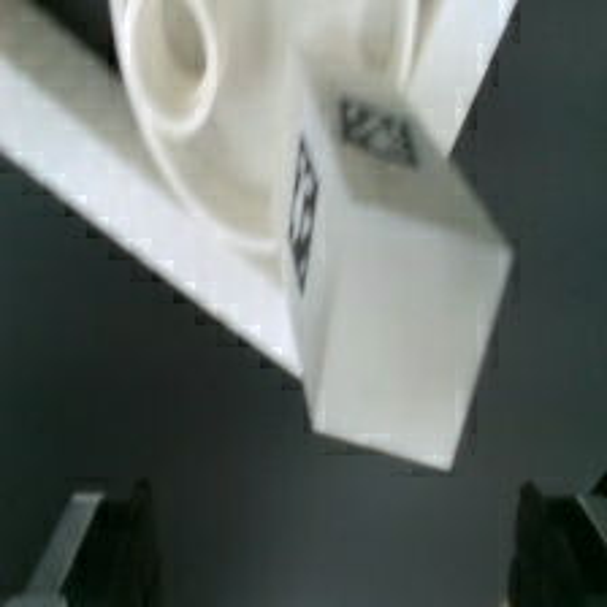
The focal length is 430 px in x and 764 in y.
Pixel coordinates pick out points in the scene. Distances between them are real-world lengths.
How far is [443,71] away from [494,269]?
6.9cm

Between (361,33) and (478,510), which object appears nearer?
(361,33)

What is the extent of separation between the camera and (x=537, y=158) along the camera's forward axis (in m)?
0.185

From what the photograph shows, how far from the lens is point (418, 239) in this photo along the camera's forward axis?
0.291 feet

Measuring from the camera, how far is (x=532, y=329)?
213 mm

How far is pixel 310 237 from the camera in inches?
4.45

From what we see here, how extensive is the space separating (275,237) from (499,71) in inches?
3.87

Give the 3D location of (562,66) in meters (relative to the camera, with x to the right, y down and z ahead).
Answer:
(0.102, -0.052, 0.171)

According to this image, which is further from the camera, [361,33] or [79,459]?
[79,459]

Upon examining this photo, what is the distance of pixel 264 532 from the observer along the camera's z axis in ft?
0.895

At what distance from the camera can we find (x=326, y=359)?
9.9 cm

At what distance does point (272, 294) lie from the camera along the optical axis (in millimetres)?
180

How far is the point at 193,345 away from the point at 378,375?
0.492ft

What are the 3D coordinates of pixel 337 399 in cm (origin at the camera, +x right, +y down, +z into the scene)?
(0.7, 1.4, 10.2)

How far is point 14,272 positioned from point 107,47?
0.302ft

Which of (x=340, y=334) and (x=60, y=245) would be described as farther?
(x=60, y=245)

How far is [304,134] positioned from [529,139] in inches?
4.49

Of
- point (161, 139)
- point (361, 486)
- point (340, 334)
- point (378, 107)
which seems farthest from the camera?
point (361, 486)

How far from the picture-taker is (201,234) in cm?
17.2

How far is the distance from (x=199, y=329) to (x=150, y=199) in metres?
0.064

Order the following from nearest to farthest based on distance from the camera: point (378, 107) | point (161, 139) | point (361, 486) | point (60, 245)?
point (378, 107)
point (161, 139)
point (60, 245)
point (361, 486)

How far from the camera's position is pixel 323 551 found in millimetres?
275

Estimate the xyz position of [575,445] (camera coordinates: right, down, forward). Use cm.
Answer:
(14.8, 4.6, 23.7)
